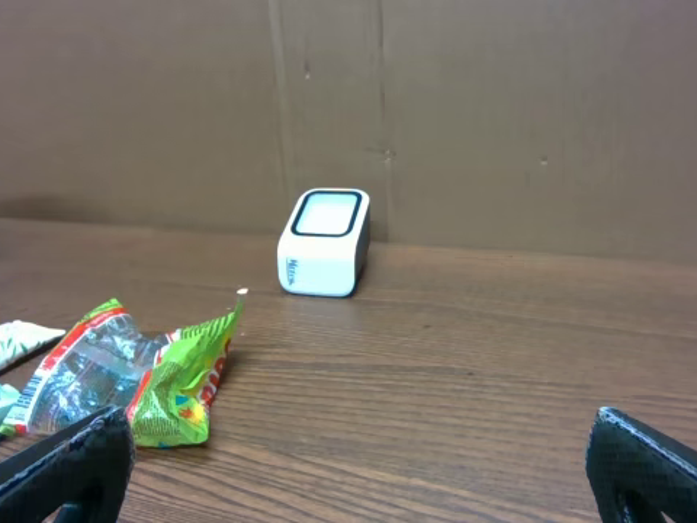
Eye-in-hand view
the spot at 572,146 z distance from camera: 539 millimetres.
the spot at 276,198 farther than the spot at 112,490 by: 609 millimetres.
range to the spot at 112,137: 753 millimetres.
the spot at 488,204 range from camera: 601 millimetres.
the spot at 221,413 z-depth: 373 millimetres.
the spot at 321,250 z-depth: 513 millimetres.
